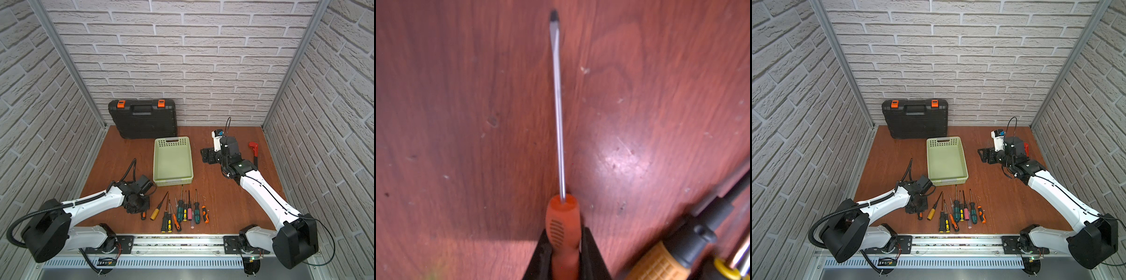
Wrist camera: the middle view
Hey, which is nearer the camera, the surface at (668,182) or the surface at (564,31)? surface at (564,31)
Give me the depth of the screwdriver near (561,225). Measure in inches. 2.8
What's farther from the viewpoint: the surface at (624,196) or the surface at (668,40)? surface at (624,196)
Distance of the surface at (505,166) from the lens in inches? 3.0
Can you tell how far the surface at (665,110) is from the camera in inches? 2.8
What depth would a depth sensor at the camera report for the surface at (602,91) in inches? 2.6
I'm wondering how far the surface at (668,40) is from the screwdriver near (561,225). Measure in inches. 3.3
